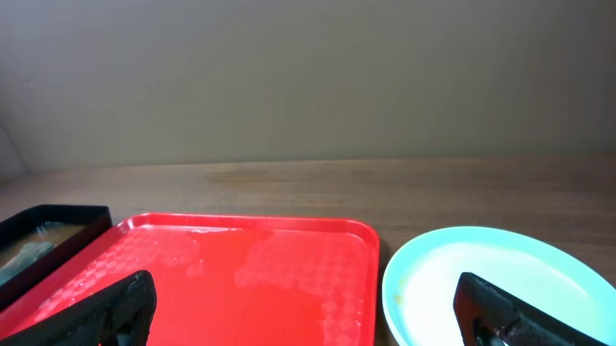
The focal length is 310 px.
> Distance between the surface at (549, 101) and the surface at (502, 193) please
About 20.0 cm.
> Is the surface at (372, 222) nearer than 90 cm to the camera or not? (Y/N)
Y.
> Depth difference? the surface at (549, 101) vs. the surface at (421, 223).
About 10.1 cm.
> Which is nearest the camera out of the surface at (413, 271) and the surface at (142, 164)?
The surface at (413, 271).
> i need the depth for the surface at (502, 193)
About 44.9 cm.
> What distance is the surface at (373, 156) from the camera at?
About 62.5 cm.
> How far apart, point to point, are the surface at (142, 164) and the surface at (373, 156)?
About 55.6 cm.
